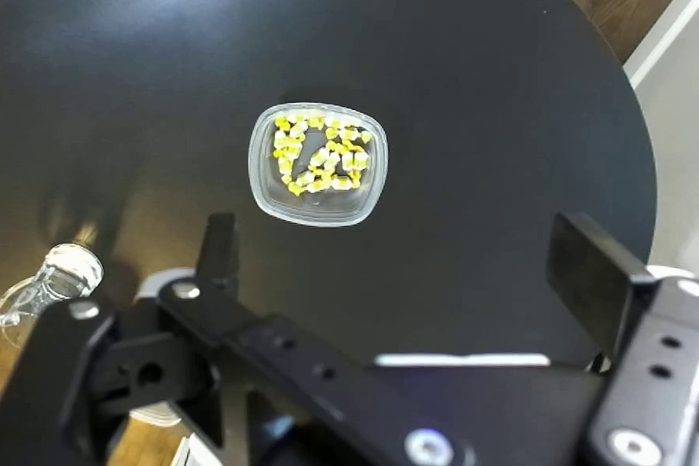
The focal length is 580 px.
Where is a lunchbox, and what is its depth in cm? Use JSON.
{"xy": [317, 217], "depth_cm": 79.5}
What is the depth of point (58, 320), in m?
0.10
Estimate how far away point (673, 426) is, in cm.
7.2
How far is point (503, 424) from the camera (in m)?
0.08
